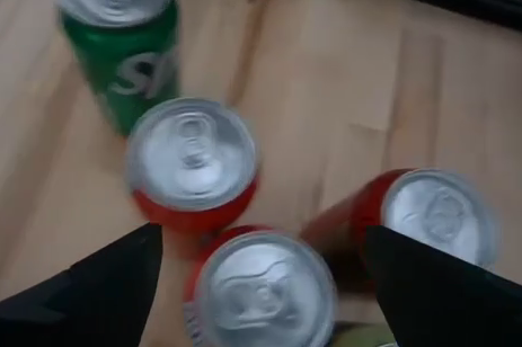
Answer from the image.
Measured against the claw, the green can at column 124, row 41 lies left.
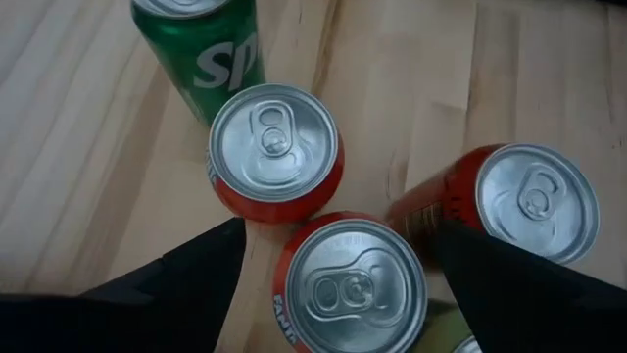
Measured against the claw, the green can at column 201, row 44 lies left.
